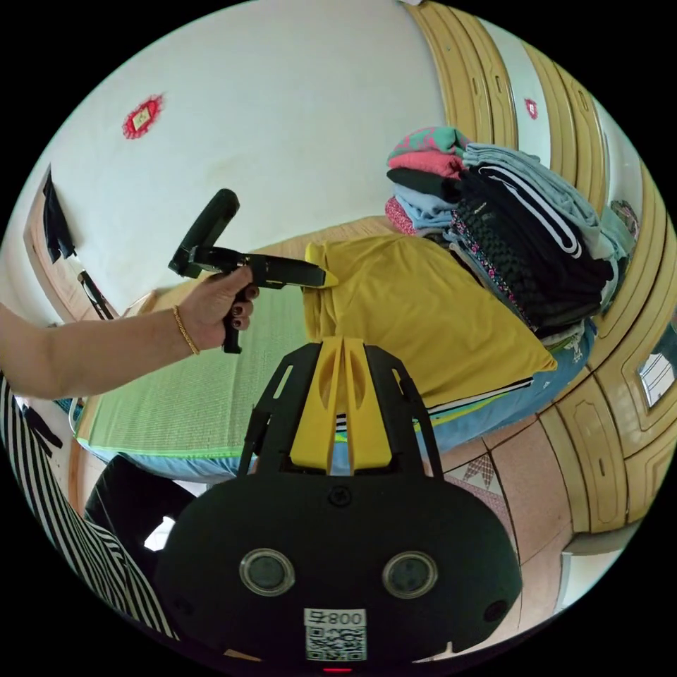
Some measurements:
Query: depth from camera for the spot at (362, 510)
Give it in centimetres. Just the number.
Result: 4.2
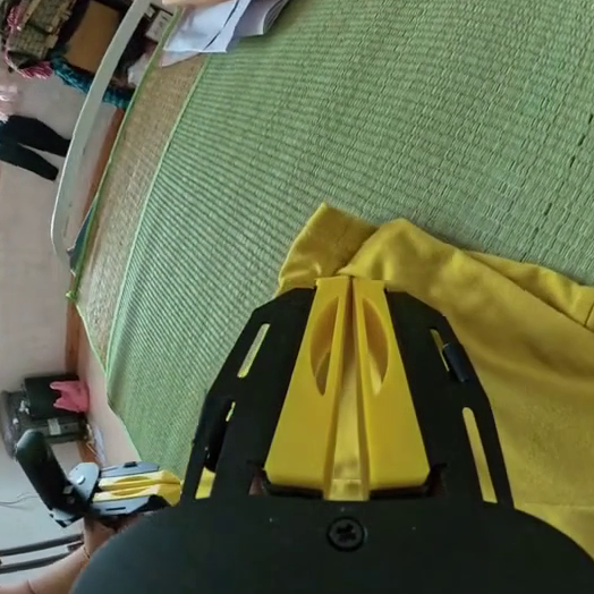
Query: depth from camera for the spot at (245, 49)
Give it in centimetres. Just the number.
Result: 33.7
